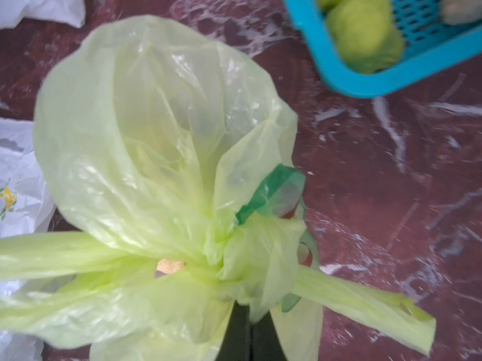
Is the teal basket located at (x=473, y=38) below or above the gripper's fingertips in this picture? Above
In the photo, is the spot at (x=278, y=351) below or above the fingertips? Below
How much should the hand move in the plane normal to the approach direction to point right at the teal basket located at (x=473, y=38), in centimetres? Right by 13.8 centimetres / up by 10.4 centimetres
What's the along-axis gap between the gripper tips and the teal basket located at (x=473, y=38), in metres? 0.087 metres
